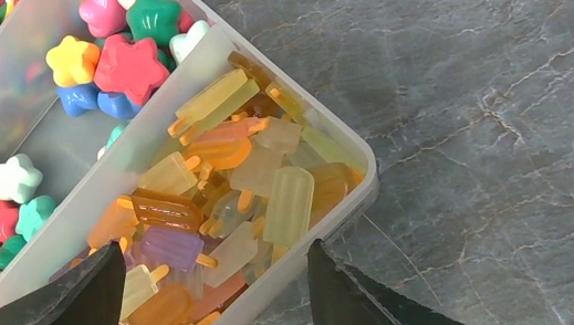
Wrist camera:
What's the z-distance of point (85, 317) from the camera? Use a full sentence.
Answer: Point (85, 317) appears at a camera distance of 9.7 cm.
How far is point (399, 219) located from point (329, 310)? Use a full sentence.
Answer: Point (329, 310) lies at a distance from point (399, 219) of about 7.9 cm.
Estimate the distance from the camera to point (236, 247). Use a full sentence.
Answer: The photo places point (236, 247) at a depth of 16.7 cm.
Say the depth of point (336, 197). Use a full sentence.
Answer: Seen from the camera, point (336, 197) lies at a depth of 16.5 cm.
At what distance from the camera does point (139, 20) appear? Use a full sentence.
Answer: The range from the camera to point (139, 20) is 18.2 cm.
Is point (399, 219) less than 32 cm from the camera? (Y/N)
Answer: Y.
